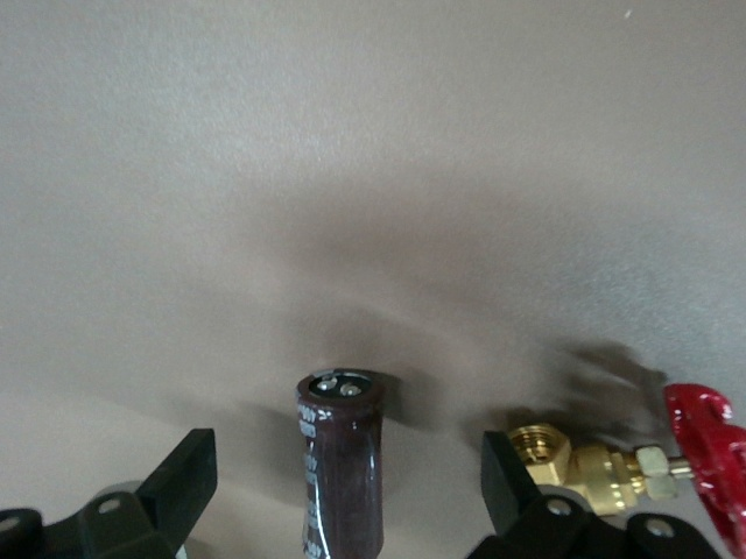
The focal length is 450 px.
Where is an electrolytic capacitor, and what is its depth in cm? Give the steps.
Location: (337, 461)
Opposite edges: (304, 464), (381, 464)
Span in pixels = 381 − 304 = 77 px
Real span ≈ 2.5 cm
Distance = focal length × real span / span in pixels = 450 × 2.5 / 77 = 14.6 cm
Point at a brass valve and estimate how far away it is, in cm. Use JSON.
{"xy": [582, 466], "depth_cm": 14.7}
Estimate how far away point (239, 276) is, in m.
0.160
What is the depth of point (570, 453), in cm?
15.2
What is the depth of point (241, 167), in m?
0.152
